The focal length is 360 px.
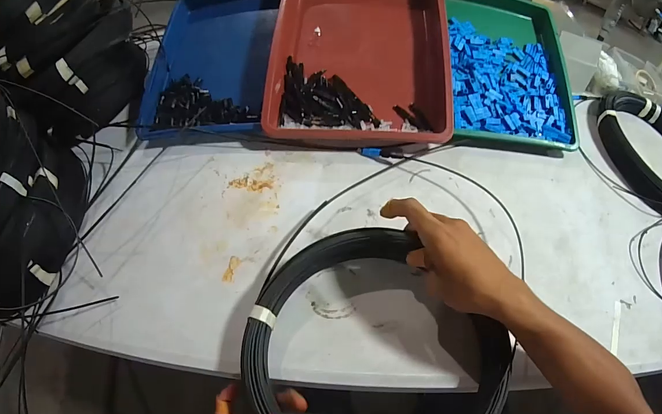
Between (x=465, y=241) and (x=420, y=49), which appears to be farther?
(x=420, y=49)

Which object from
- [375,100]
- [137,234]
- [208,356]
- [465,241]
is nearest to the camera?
[465,241]

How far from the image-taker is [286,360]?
0.341 meters

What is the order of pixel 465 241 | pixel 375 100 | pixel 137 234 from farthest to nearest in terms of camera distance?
pixel 375 100 → pixel 137 234 → pixel 465 241

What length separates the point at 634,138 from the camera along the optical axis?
53.1 centimetres

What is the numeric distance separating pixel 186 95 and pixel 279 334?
1.387 ft

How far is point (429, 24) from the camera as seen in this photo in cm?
54.6

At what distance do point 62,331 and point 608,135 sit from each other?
3.011ft

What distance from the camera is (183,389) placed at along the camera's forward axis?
95.6 centimetres

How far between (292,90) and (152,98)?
244 millimetres

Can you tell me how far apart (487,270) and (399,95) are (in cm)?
33.9

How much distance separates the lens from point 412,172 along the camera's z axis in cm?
48.0

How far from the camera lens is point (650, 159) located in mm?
500

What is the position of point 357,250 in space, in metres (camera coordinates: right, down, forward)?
(0.027, 0.044, 0.360)

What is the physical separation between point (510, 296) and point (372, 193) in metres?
0.231

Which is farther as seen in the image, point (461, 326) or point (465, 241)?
point (461, 326)

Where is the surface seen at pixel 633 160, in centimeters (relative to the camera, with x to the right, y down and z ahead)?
(51.7, -10.8, 45.5)

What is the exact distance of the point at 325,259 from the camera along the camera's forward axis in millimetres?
358

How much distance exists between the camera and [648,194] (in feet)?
1.439

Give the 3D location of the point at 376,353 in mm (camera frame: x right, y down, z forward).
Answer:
(45, 149, 340)

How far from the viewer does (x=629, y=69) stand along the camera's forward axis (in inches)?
22.06

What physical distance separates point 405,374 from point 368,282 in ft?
0.365

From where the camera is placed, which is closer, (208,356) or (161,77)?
(208,356)
